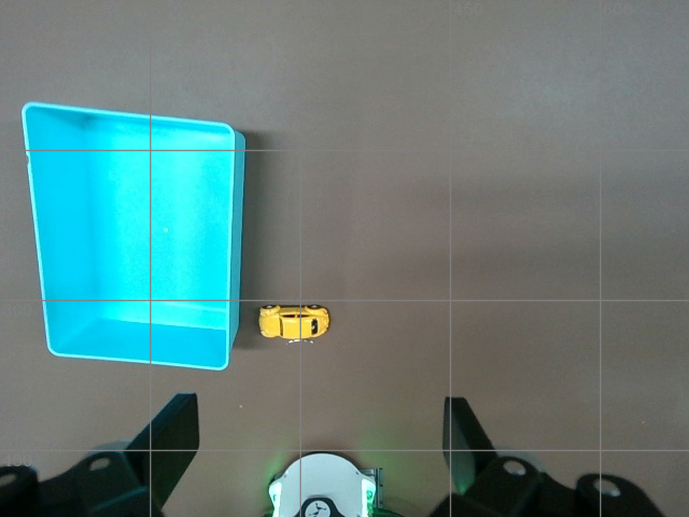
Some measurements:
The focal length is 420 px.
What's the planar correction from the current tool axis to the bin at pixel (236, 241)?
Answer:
14.3 cm left, then 5.5 cm up
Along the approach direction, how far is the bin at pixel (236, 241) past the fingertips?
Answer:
41.2 cm
